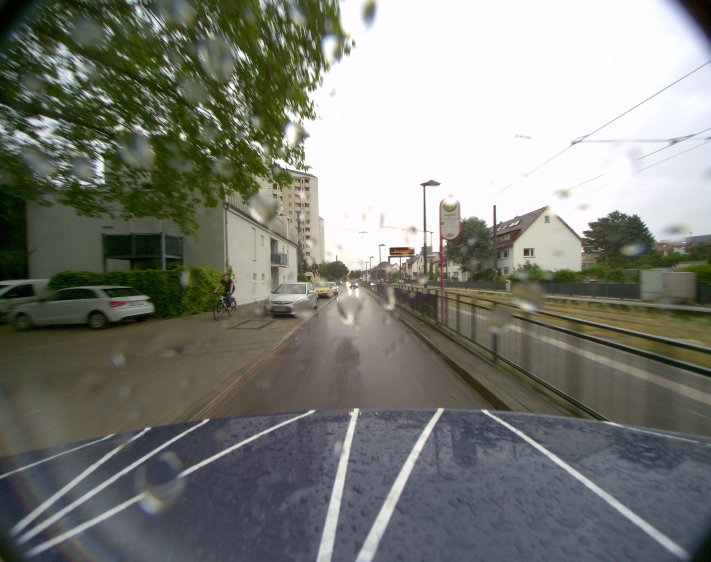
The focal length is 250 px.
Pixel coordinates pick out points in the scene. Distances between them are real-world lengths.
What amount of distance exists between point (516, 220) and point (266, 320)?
162 feet

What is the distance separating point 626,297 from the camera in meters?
12.2

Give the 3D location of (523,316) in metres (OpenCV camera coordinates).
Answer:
(7.10, 1.41, 10.66)

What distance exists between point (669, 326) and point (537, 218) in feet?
119

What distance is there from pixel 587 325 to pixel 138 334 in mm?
14141

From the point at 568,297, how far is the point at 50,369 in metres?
22.0

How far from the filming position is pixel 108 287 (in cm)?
1028

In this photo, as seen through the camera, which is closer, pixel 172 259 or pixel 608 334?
pixel 608 334

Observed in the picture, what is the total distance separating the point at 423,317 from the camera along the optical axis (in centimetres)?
807

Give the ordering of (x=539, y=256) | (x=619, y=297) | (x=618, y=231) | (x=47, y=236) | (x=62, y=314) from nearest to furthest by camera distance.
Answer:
1. (x=62, y=314)
2. (x=619, y=297)
3. (x=47, y=236)
4. (x=539, y=256)
5. (x=618, y=231)

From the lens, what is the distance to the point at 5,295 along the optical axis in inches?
386

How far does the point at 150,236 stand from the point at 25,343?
778 centimetres

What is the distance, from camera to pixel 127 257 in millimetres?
11940

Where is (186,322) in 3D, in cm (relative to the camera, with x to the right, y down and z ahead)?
(-653, 149, 955)

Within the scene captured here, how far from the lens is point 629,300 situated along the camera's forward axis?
12.1 m

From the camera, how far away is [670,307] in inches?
400

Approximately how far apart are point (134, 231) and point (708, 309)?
2567 centimetres

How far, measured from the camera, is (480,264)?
40386 mm

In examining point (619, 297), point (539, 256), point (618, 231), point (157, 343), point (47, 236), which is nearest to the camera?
point (157, 343)

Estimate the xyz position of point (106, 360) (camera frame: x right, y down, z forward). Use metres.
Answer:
(-5.34, 1.63, 5.32)

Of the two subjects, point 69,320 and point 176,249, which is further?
point 176,249

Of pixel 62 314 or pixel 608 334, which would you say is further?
pixel 62 314

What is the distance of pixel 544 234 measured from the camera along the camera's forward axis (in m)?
38.3
